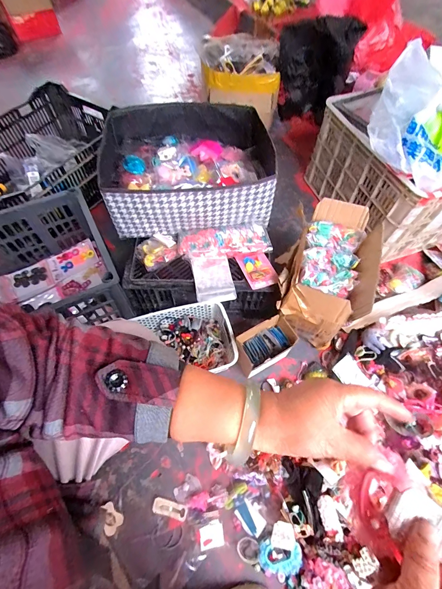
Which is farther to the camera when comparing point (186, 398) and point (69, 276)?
point (69, 276)

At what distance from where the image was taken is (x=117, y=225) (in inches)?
29.31

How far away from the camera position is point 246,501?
25.33 inches

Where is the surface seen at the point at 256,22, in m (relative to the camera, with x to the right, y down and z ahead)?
(0.202, -1.561, 1.657)

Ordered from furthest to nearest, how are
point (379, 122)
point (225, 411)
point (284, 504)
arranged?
point (379, 122) > point (284, 504) > point (225, 411)

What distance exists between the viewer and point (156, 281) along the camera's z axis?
2.408ft

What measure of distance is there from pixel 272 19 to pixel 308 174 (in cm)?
117.9

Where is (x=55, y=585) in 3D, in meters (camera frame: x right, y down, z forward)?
(-0.114, 0.201, 0.200)

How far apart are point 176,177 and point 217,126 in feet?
0.82

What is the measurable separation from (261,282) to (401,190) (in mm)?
480

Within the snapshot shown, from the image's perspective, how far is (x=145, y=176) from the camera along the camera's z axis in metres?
0.76

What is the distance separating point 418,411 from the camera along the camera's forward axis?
0.69 metres

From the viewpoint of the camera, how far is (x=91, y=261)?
0.86 m

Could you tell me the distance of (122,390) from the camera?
0.805 ft

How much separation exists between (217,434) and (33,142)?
135.1 centimetres

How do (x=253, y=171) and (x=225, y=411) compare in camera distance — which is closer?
(x=225, y=411)

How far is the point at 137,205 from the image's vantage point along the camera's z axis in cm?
66.0

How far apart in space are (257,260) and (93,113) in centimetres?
110.8

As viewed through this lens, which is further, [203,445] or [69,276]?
[69,276]

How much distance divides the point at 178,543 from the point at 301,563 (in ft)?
0.84

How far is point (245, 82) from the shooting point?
1.14m

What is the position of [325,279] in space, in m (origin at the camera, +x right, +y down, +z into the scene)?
(0.257, -0.037, 0.710)

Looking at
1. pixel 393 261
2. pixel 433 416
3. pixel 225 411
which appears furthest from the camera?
pixel 393 261
